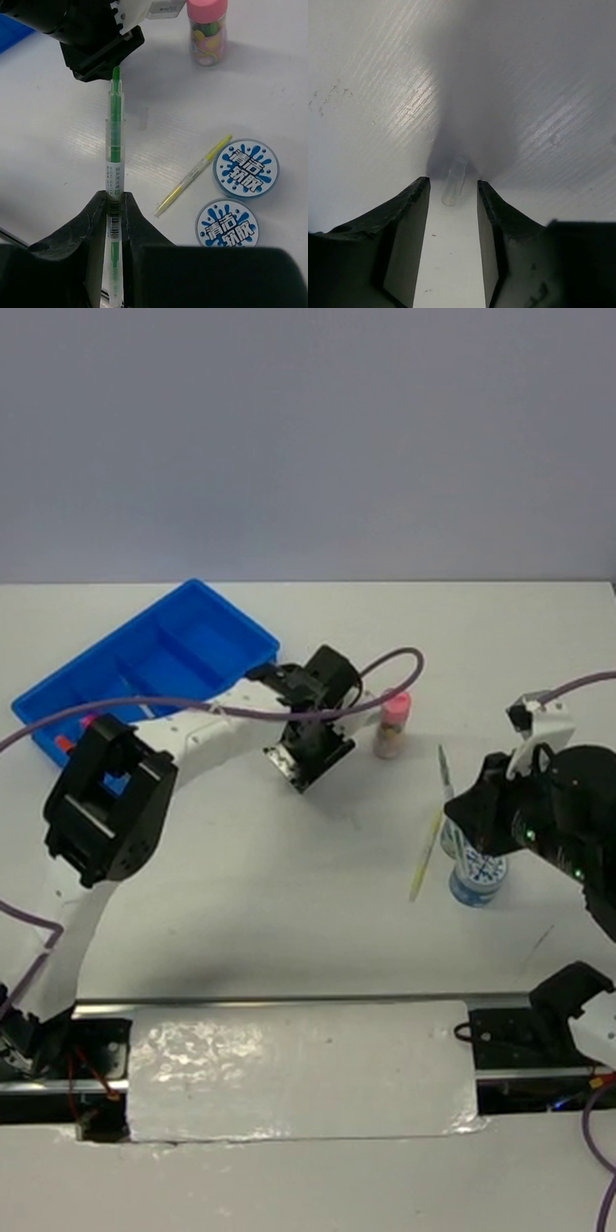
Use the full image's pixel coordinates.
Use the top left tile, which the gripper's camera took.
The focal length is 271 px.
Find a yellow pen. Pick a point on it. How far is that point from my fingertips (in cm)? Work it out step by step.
Where the fingertips would meet: at (114, 197), depth ≈ 14.9 cm
Yellow pen: at (193, 175), depth ≈ 35.5 cm
Forward = object depth - fingertip depth = 35.5 - 14.9 = 20.6 cm
Right of the fingertips ≈ 9.6 cm
Down from the fingertips ≈ -0.2 cm
Distance = √(forward² + right² + down²) = √(20.6² + 9.6² + (-0.2)²) = 22.7 cm
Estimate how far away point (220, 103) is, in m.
0.361
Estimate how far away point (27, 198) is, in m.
0.429
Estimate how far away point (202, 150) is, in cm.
35.8
